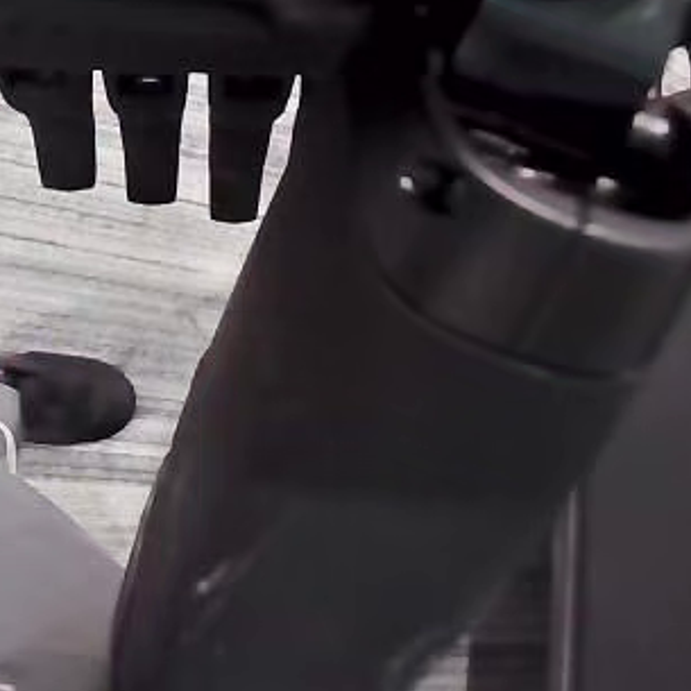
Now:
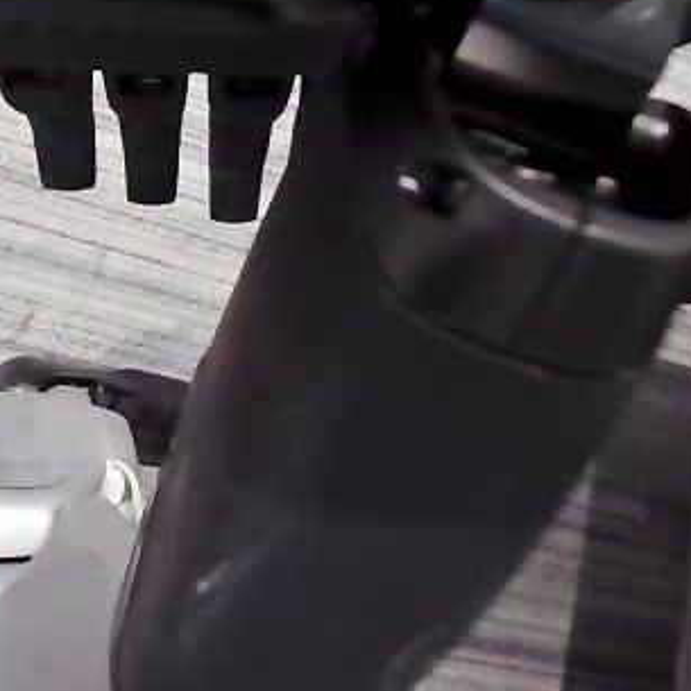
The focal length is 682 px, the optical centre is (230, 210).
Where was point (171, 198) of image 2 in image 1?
on the gripper
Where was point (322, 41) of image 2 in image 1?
on the gripper
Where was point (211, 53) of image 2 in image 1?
on the gripper
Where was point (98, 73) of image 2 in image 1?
on the gripper
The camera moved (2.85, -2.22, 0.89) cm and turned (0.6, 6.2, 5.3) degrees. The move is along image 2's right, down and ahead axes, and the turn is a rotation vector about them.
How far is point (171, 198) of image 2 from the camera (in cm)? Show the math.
In image 1: it moves with the camera, so can't triangulate
Depth ≈ 7.1 cm
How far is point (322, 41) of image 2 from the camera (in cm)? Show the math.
In image 1: it moves with the camera, so can't triangulate
Depth ≈ 6.6 cm
